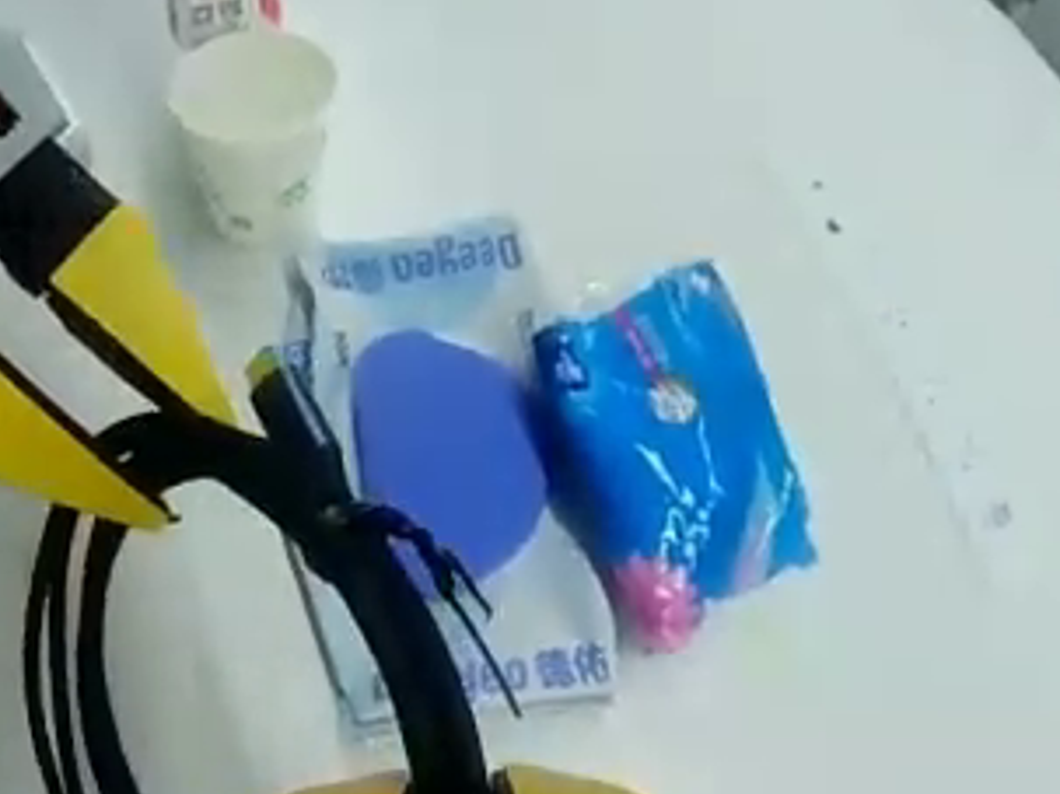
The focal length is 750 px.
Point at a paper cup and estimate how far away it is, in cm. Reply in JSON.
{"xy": [257, 124], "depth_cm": 26.0}
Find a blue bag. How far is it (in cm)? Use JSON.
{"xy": [676, 449], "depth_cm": 26.2}
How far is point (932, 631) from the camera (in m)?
0.30
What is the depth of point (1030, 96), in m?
0.54
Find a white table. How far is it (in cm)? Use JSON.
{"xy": [1009, 292], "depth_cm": 40.3}
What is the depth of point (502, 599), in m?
0.27
